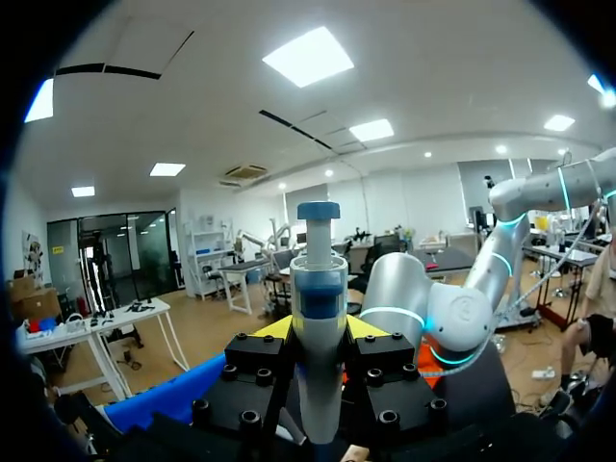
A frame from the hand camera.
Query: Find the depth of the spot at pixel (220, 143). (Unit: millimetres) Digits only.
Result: 2507
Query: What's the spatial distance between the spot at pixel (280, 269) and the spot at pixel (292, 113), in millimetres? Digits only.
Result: 1879
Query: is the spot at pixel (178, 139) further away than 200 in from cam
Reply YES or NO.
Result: NO
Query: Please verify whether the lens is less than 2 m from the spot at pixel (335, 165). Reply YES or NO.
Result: NO
